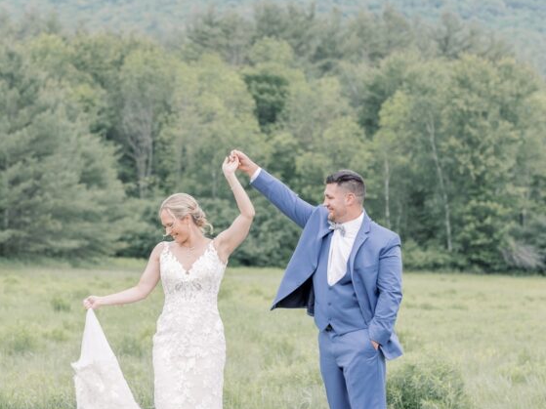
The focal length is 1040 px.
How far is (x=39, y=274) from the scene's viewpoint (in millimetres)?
43002

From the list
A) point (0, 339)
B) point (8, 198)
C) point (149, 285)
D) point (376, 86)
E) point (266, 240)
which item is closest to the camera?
point (149, 285)

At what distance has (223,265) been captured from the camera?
8.15 meters

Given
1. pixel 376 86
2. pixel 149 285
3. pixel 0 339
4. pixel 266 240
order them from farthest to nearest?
pixel 376 86 → pixel 266 240 → pixel 0 339 → pixel 149 285

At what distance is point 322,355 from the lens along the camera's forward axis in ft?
25.4

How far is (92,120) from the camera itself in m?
66.8

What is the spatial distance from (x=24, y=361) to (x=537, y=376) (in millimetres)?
7352

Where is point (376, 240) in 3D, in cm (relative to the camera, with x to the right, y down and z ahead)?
(73, 26, 750)

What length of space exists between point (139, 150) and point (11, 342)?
177ft

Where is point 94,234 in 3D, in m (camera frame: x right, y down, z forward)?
(-9.19, 1.54, 53.25)

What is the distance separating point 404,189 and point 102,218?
21.2 metres

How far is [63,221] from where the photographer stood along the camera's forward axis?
52727mm

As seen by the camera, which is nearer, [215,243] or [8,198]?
[215,243]

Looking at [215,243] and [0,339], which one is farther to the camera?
[0,339]

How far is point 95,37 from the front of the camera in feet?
252

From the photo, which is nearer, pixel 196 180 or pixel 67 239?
pixel 67 239

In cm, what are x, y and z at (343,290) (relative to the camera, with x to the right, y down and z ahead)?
(50, 62, 753)

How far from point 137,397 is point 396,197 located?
56571 mm

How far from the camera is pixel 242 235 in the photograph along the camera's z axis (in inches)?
314

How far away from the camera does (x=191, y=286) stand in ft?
26.3

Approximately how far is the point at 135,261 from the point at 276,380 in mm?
46539

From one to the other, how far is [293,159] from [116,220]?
15256 millimetres

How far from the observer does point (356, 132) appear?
68.5 metres
